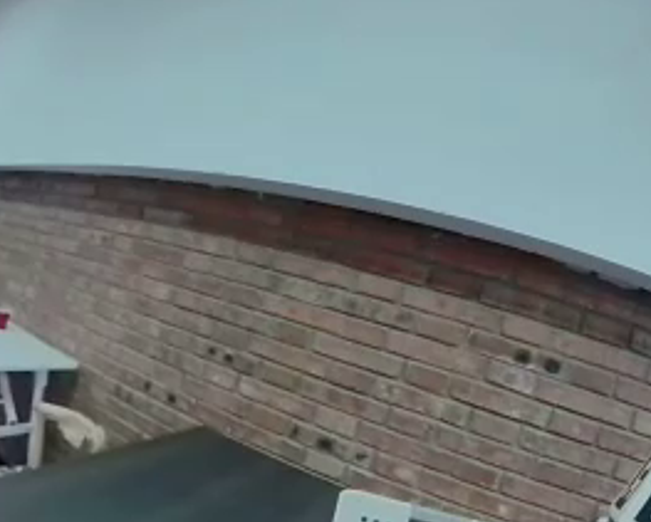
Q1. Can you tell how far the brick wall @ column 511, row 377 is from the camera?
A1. Approx. 749 millimeters

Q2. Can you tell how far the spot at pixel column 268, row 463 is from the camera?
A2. Approx. 844 millimeters

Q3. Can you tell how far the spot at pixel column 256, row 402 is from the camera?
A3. Approx. 951 millimeters

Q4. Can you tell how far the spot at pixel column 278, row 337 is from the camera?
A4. Approx. 972 millimeters

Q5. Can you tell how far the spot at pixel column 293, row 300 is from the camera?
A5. Approx. 982 millimeters

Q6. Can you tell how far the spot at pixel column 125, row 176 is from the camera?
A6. Approx. 1342 millimeters

